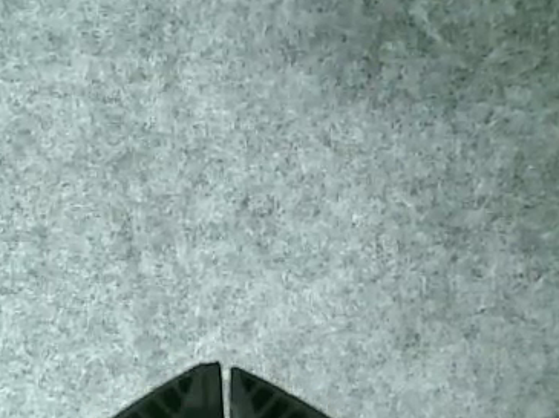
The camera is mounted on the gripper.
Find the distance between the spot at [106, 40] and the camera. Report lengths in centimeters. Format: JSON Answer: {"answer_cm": 20.7}
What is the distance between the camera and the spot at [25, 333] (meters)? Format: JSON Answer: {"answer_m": 0.227}
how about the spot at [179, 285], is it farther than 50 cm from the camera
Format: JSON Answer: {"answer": false}
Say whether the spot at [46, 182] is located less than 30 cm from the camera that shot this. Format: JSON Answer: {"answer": true}
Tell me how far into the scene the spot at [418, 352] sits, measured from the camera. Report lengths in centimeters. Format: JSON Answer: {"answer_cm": 23.0}
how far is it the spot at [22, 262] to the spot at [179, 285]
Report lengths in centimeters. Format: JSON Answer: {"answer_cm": 5.1}
